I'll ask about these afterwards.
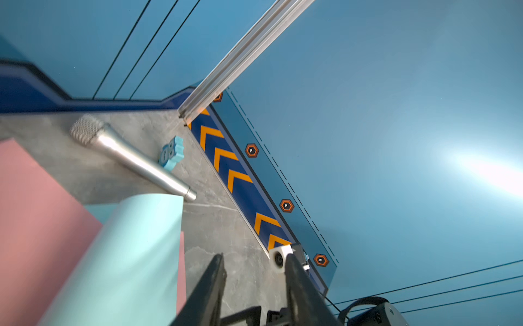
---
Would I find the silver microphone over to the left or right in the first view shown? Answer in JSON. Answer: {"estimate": "left"}
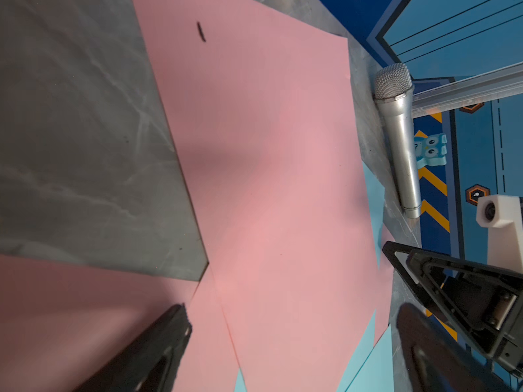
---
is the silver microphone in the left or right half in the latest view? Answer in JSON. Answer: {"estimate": "right"}
